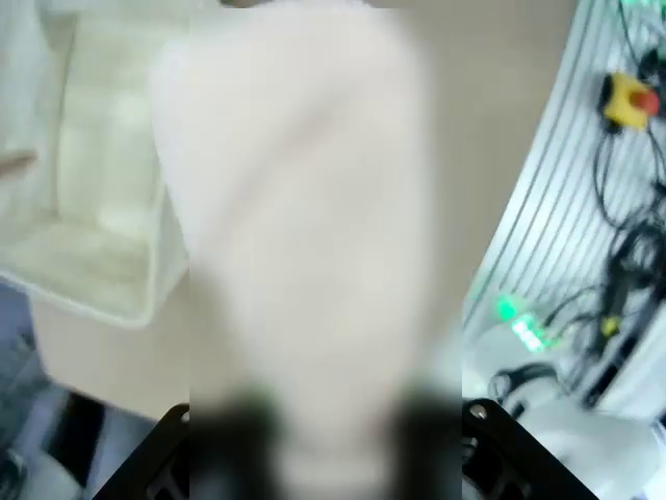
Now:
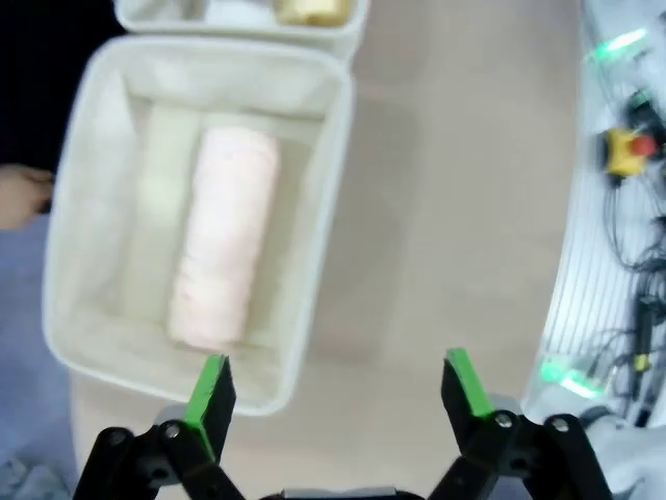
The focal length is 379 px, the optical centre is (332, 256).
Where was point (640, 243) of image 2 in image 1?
[634, 202]
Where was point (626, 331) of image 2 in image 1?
[599, 289]
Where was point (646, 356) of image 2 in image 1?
[617, 320]
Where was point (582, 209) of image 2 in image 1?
[570, 147]
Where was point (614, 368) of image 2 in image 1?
[575, 324]
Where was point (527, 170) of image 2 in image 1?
[483, 94]
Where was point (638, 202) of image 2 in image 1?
[641, 155]
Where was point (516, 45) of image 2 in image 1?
out of view
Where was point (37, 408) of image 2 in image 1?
hidden
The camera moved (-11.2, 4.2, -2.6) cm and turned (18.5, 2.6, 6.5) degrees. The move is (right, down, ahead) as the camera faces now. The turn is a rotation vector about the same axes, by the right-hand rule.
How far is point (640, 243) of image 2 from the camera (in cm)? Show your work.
Same point in image 1: (634, 202)
Lens distortion: too large to triangulate
Depth ≈ 61.1 cm
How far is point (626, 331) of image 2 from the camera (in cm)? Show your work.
Same point in image 1: (599, 289)
Lens distortion: too large to triangulate
Depth ≈ 62.2 cm
